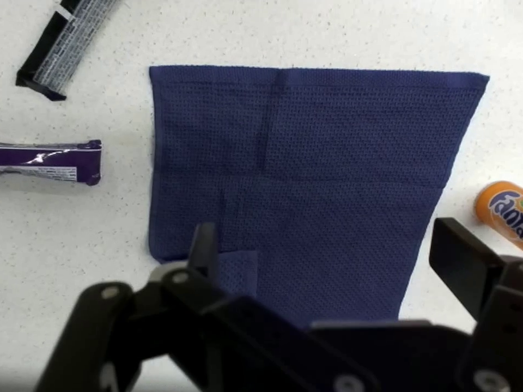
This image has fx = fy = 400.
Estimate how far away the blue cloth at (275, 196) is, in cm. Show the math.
Physical size: about 33.2 cm
Endpoints: (152, 193), (437, 200)
Apparent size = sqrt((437 - 152)^2 + (200 - 193)^2) = 285 px
Distance from the camera = focal length * physical size / apparent size = 400 * 33.2 / 285 = 46.6 cm
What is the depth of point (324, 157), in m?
0.439
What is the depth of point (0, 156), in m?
0.382
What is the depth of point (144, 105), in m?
0.402
